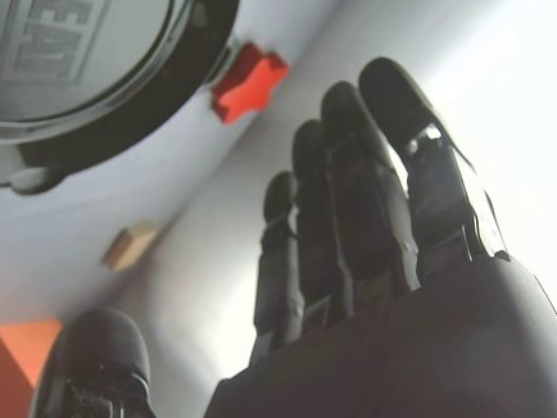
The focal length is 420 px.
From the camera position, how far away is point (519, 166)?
32.0 cm

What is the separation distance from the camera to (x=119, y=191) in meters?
0.335

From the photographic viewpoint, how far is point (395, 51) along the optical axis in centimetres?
32.4

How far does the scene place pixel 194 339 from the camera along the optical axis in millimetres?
504

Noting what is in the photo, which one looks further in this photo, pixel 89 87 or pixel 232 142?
pixel 232 142

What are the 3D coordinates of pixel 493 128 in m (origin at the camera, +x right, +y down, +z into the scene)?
(0.161, -0.060, 0.319)

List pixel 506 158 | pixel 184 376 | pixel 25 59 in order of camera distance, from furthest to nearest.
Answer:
pixel 184 376 → pixel 506 158 → pixel 25 59

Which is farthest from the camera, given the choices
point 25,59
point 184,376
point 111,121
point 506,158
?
point 184,376

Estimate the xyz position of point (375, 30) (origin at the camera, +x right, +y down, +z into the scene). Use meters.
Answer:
(0.071, -0.129, 0.324)

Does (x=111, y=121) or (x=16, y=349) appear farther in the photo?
(x=16, y=349)

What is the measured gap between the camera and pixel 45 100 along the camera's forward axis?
21.1 cm

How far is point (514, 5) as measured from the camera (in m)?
0.292

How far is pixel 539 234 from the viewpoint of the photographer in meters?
0.328

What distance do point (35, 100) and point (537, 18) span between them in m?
0.306

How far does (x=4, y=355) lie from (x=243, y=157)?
286 millimetres

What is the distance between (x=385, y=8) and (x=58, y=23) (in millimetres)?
223

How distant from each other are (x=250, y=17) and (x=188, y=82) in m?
0.058

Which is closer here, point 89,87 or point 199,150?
point 89,87

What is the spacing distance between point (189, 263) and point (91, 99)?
26.9cm

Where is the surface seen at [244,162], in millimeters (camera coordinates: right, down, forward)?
(-32, -43, 409)

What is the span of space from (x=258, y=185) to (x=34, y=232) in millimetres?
190

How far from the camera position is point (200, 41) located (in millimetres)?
233

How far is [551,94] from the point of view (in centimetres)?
30.0
